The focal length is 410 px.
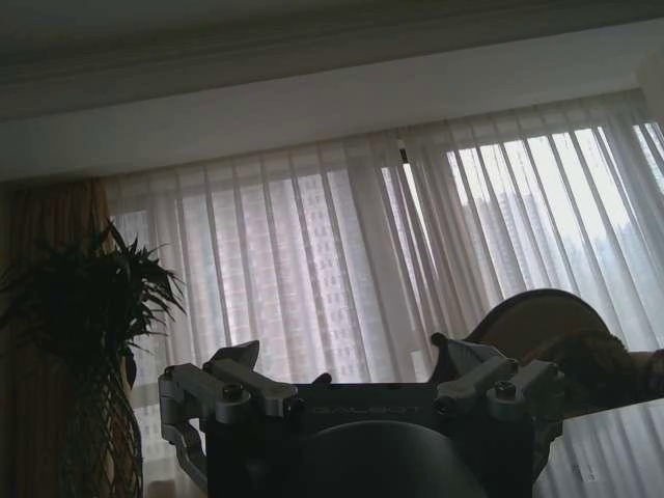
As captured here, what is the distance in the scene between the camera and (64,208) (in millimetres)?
2443

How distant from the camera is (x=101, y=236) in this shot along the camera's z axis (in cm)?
172.4

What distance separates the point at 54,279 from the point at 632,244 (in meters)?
3.25

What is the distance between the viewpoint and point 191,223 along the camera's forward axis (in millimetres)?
2601

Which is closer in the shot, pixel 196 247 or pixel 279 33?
pixel 279 33

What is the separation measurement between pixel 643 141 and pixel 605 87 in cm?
56.4

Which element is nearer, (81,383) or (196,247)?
(81,383)

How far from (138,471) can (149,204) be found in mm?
1590

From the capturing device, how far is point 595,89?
2.61 meters

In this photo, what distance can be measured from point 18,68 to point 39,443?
1.86 meters

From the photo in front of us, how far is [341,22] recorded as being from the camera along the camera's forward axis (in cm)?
189.8

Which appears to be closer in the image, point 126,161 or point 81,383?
point 81,383

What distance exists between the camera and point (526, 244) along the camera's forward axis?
8.682 feet

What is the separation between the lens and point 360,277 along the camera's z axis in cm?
254.0

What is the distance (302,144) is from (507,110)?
147.7 cm

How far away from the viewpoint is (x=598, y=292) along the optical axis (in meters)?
2.57

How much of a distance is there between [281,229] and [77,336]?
1.29 metres

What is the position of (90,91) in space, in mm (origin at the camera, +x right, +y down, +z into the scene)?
(-1108, -739, 1834)

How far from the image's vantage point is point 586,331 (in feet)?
5.45

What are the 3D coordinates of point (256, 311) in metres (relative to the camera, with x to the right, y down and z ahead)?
(-0.472, 0.349, 2.476)

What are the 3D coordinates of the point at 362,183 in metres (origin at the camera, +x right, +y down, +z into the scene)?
(0.184, -0.469, 2.688)
